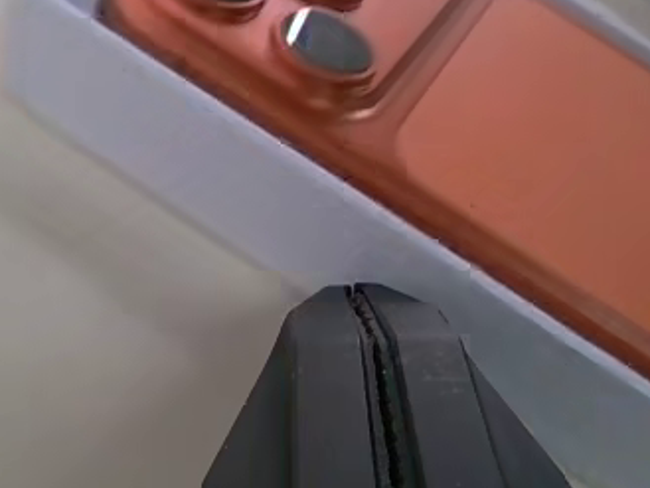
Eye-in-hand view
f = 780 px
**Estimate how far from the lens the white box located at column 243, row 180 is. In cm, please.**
10.5 cm.

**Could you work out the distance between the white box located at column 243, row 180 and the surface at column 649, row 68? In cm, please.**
8.9 cm.

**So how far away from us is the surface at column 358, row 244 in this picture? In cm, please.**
10.1 cm.

